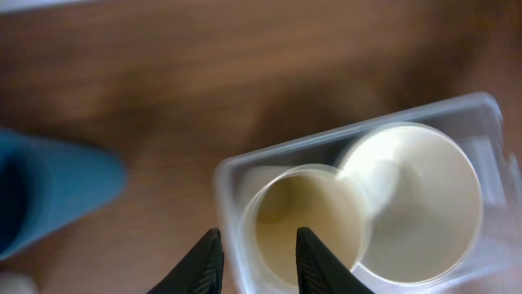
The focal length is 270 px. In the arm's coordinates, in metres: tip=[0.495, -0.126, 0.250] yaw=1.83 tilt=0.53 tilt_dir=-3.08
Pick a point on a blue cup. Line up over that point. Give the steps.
Blue cup: at (62, 178)
Spot straight below the gripper: (239, 184)
Offset right in the picture ≈ -0.146 m
Offset up in the picture ≈ 0.015 m
Picture right, in the arm's axes = (cos(yaw), sin(yaw)) = (cos(1.83), sin(1.83)) = (-0.256, 0.967)
Picture up, in the arm's axes = (-sin(yaw), cos(yaw)) = (-0.967, -0.256)
Move = offset right * picture right + offset up * picture up = -0.146 * (-0.256, 0.967) + 0.015 * (-0.967, -0.256) = (0.023, -0.145) m
Target = tip + move = (0.495, -0.126) + (0.023, -0.145) = (0.518, -0.271) m
Distance to move = sqrt(0.023^2 + (-0.145)^2) = 0.147 m
Lined up before the move (within 0.02 m)? 0.147 >= 0.02, so no
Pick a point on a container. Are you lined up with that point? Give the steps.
Container: at (465, 117)
Spot straight below the gripper: (239, 184)
Offset right in the picture ≈ 0.261 m
Offset up in the picture ≈ 0.085 m
Picture right, in the arm's axes = (cos(yaw), sin(yaw)) = (cos(1.83), sin(1.83)) = (-0.256, 0.967)
Picture up, in the arm's axes = (-sin(yaw), cos(yaw)) = (-0.967, -0.256)
Move = offset right * picture right + offset up * picture up = 0.261 * (-0.256, 0.967) + 0.085 * (-0.967, -0.256) = (-0.149, 0.231) m
Target = tip + move = (0.495, -0.126) + (-0.149, 0.231) = (0.346, 0.105) m
Distance to move = sqrt((-0.149)^2 + 0.231^2) = 0.275 m
Lined up (within 0.02 m)? 0.275 >= 0.02, so no
